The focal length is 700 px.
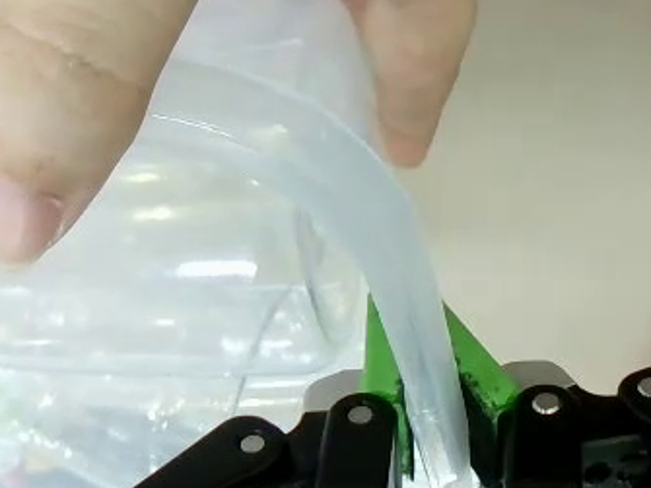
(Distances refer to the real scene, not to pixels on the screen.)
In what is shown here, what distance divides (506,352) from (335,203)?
32.9 cm

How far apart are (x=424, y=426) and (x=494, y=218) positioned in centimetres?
23.2

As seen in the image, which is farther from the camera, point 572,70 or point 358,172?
point 572,70

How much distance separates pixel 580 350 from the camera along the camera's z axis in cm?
40.2

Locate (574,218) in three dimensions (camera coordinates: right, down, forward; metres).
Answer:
(0.122, -0.011, 0.332)

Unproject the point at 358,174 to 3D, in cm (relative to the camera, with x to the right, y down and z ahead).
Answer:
(0.5, -1.1, 11.1)

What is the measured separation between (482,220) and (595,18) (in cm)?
12.0

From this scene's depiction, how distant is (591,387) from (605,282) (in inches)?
3.95

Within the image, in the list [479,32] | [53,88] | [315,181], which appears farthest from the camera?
[479,32]

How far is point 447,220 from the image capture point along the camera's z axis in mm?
346

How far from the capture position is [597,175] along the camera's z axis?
312mm

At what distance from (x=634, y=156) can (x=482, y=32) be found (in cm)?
9.6

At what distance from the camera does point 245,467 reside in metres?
0.107

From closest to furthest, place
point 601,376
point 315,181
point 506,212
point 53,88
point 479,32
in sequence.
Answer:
point 53,88
point 315,181
point 479,32
point 506,212
point 601,376

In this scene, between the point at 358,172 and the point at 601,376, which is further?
the point at 601,376

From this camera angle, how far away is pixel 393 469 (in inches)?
4.16

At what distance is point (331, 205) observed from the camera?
11.1 cm

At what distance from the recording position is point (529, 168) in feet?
1.036

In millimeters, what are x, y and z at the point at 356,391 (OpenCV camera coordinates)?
(5, 26, 123)

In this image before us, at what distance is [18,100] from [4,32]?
0.010 meters

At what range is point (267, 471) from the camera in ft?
0.353

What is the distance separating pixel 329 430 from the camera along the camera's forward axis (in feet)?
0.364

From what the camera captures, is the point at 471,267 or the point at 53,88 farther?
the point at 471,267
